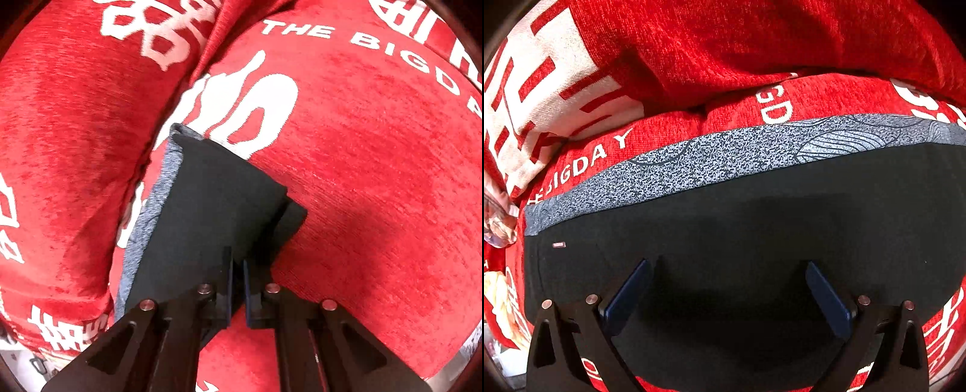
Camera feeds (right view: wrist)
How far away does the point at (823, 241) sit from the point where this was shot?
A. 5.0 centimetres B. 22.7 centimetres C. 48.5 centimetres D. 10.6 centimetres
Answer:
D. 10.6 centimetres
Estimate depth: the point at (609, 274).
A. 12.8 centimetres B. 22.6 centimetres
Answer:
A. 12.8 centimetres
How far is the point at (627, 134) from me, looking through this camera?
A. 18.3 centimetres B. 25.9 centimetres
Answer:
A. 18.3 centimetres
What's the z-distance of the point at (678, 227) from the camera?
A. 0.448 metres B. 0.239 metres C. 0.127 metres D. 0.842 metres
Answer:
C. 0.127 metres
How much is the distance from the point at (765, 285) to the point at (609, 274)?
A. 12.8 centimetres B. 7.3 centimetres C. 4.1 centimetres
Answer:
A. 12.8 centimetres
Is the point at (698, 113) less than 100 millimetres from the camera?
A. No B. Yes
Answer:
A. No
